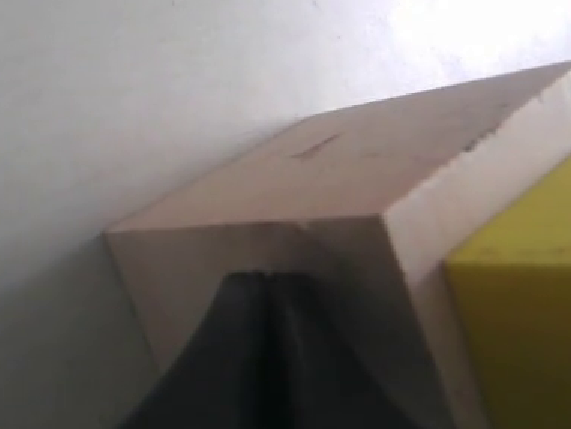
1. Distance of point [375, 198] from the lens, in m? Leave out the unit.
0.110
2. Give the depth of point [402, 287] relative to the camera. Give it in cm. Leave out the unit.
10.5
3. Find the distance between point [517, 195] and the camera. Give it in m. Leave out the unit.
0.126
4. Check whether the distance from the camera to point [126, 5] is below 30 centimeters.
Yep.
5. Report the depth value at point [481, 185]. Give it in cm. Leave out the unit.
11.9
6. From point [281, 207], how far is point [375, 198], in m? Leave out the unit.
0.020
